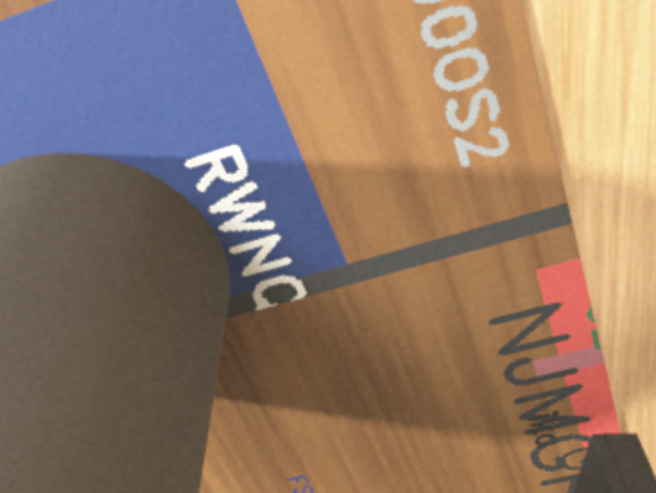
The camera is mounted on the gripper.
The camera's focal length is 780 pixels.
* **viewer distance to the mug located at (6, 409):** 0.113 meters
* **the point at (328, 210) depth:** 0.179 meters
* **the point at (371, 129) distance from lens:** 0.167 meters
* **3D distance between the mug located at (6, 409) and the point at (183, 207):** 0.071 meters
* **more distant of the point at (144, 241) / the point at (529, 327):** The point at (529, 327)
